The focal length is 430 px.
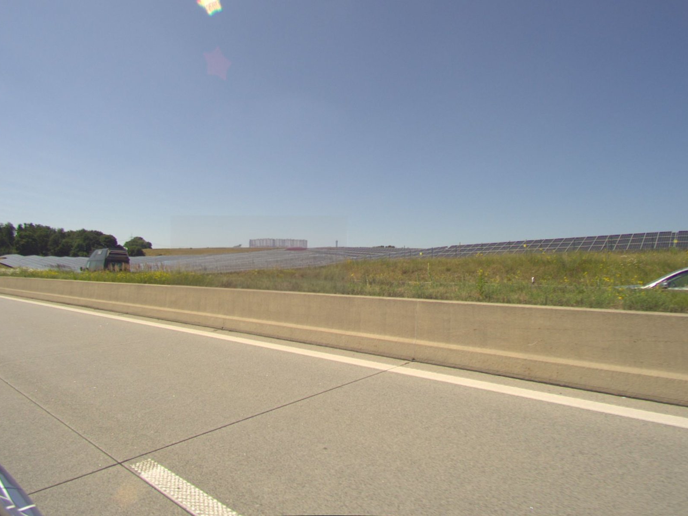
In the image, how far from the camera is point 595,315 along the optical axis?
16.6 feet

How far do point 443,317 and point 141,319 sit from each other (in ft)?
29.7

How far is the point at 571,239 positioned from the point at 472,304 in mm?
49010

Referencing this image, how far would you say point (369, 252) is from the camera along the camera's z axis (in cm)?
2672

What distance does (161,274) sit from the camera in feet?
44.8

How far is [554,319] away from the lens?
17.6ft

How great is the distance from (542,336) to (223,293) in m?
6.86

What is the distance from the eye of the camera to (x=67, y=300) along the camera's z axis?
16193 millimetres

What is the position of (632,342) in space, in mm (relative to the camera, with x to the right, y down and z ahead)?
(3176, 901, 4819)

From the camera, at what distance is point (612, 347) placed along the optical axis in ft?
16.2

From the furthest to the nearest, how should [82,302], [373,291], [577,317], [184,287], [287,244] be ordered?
[287,244], [82,302], [184,287], [373,291], [577,317]

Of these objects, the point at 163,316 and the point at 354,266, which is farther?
the point at 354,266

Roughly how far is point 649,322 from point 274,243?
25.6 meters

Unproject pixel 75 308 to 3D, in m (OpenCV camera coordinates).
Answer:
(-9.54, 1.75, 14.97)

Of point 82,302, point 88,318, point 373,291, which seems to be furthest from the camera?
point 82,302

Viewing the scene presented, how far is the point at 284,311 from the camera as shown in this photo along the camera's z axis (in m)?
8.39

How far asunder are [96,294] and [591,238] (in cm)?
4777

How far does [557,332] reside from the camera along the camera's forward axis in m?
5.31

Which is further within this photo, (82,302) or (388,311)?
(82,302)

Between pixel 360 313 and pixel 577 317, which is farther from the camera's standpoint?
pixel 360 313

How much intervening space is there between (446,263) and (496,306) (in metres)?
29.3

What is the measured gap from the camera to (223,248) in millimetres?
32516

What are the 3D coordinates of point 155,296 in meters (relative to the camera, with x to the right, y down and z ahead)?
(-5.29, 1.05, 11.86)
